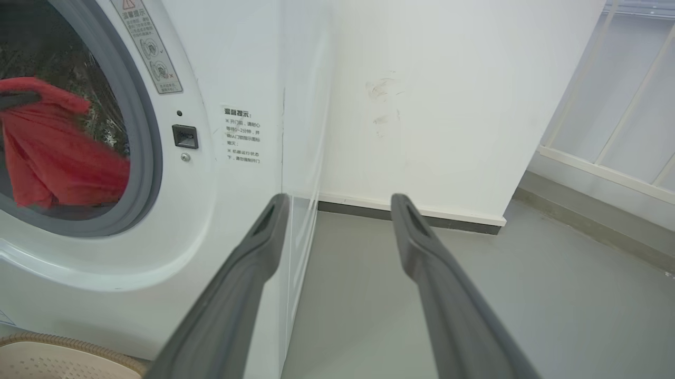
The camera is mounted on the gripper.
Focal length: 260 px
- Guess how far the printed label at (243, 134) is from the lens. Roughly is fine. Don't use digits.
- Twenty-three centimetres.
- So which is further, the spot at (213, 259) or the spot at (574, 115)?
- The spot at (574, 115).
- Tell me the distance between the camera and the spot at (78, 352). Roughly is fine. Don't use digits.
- Thirty-seven centimetres.
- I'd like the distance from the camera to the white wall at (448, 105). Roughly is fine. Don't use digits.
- Seventy-eight centimetres.
